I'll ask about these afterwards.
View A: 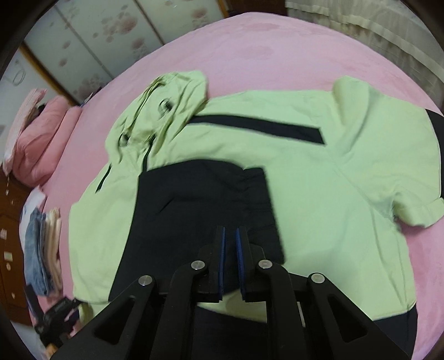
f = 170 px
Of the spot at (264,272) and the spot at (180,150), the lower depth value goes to the spot at (264,272).
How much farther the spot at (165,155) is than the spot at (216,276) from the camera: 179 millimetres.
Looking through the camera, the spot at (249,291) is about 62 millimetres away.
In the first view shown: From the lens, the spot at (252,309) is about 113 millimetres away.
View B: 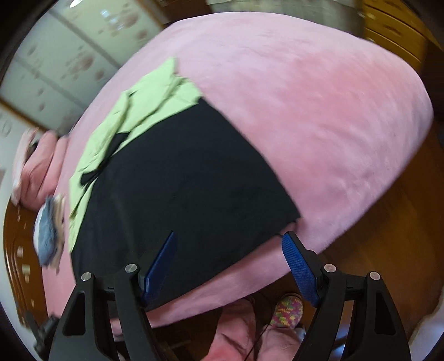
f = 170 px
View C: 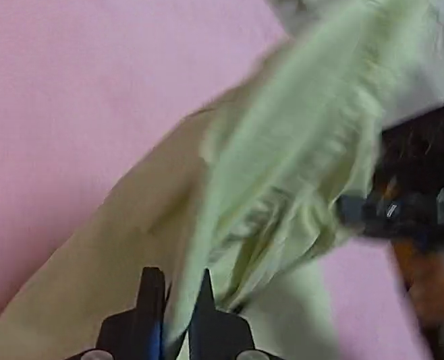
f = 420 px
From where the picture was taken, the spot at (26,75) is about 313 millimetres away.
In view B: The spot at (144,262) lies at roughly 81 millimetres from the camera.
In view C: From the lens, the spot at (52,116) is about 320 millimetres away.
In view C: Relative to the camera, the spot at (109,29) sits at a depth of 428 millimetres.
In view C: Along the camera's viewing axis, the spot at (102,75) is 387 millimetres out.
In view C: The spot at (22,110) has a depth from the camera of 298 millimetres.
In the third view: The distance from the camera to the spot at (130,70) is 427 millimetres.
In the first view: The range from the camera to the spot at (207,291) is 61 millimetres.
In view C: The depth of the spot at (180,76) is 501 millimetres.
